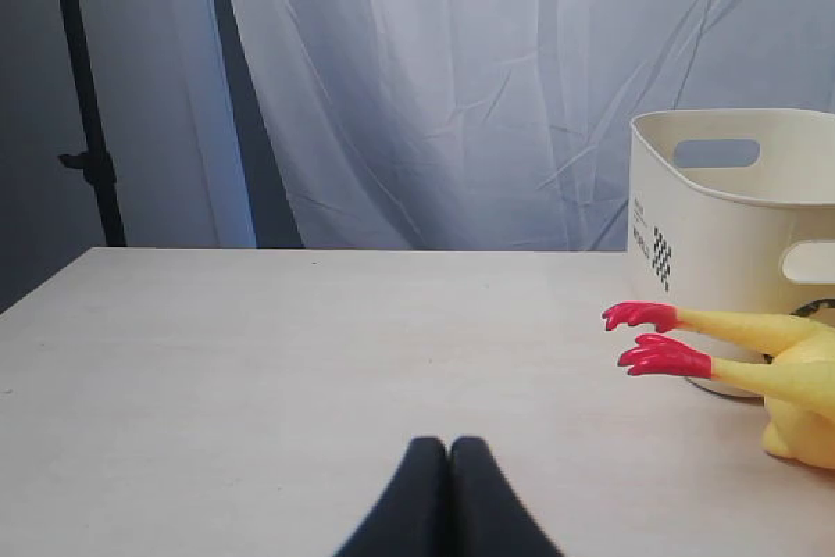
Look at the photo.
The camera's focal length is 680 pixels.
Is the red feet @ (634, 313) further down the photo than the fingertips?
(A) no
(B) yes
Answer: (A) no
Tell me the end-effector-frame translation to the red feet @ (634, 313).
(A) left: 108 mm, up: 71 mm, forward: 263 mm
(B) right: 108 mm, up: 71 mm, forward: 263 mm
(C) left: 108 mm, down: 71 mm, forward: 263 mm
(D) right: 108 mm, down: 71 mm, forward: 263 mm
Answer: (D) right: 108 mm, down: 71 mm, forward: 263 mm
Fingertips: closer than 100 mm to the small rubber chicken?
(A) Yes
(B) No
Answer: (B) No
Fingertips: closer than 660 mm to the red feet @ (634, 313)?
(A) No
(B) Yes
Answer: (B) Yes
